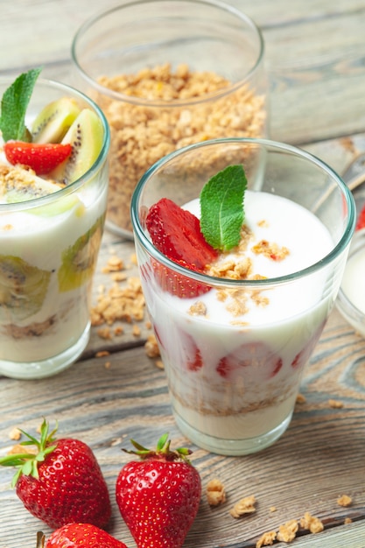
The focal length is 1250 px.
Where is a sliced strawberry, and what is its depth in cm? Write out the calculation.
Location: (178, 248)
Edges: (164, 198), (193, 297)
Size in pixels = sqrt((193 - 164)^2 + (297 - 198)^2) = 103 px
Actual size: about 4.0 cm
Distance = focal length * actual size / size in pixels = 1250 * 4.0 / 103 = 48.5 cm
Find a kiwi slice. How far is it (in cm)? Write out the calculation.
Location: (80, 258)
Edges: (63, 291), (104, 215)
Size in pixels = sqrt((104 - 63)^2 + (291 - 215)^2) = 86 px
Actual size: about 3.7 cm
Distance = focal length * actual size / size in pixels = 1250 * 3.7 / 86 = 53.8 cm
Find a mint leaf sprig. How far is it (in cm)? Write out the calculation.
Location: (223, 207)
Edges: (218, 249), (229, 165)
Size in pixels = sqrt((229 - 218)^2 + (249 - 165)^2) = 85 px
Actual size: about 3.3 cm
Distance = focal length * actual size / size in pixels = 1250 * 3.3 / 85 = 48.5 cm
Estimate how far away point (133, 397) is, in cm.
55.3
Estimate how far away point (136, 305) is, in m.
0.593
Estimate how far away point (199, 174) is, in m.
0.537
